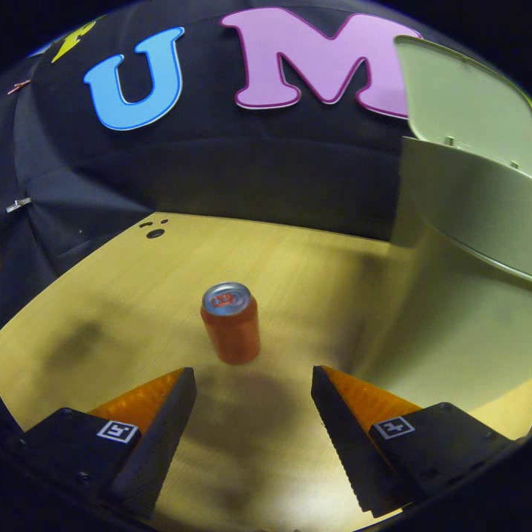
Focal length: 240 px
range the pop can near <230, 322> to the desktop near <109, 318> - 28.4 centimeters
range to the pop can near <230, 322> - 22.8 centimeters
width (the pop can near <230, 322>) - 5.4 centimeters
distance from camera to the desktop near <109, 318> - 37.7 centimeters
